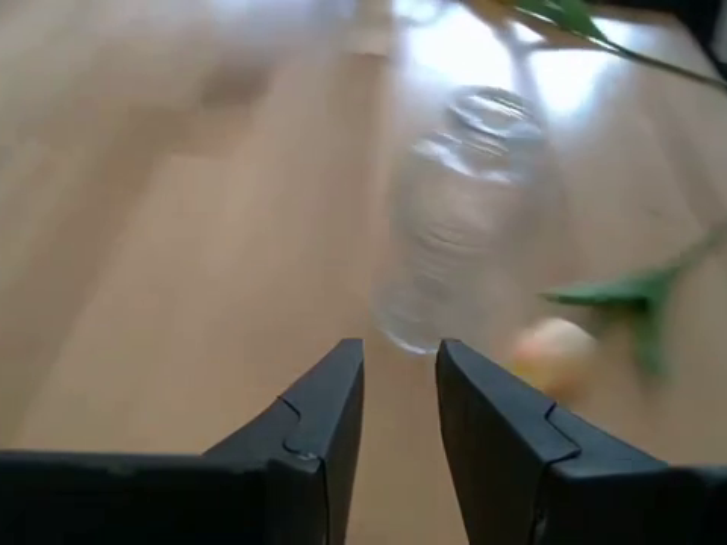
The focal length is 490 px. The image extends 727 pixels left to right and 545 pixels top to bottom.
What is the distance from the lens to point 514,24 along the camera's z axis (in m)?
0.553

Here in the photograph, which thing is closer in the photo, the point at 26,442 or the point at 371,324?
the point at 26,442

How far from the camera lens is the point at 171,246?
0.984 feet

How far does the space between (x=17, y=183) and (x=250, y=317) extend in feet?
0.628

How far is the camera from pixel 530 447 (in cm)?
6.3

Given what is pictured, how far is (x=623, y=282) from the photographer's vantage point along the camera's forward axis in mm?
323

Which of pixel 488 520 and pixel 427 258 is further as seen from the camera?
pixel 427 258

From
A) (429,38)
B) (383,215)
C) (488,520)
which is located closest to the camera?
(488,520)

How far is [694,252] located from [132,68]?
469 millimetres

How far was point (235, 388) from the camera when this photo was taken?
9.84 inches

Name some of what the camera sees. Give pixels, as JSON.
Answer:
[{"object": "clear vase", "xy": [464, 227]}]

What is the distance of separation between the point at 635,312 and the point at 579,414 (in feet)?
0.294

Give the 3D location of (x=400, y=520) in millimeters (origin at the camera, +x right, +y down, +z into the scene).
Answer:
(17, 114, 224)

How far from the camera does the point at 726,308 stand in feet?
1.082

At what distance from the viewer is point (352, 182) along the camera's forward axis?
0.358 metres

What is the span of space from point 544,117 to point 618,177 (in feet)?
0.288

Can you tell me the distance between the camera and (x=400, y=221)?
220 mm

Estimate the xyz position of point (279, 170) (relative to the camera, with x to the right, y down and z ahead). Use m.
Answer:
(-0.062, -0.074, 0.357)
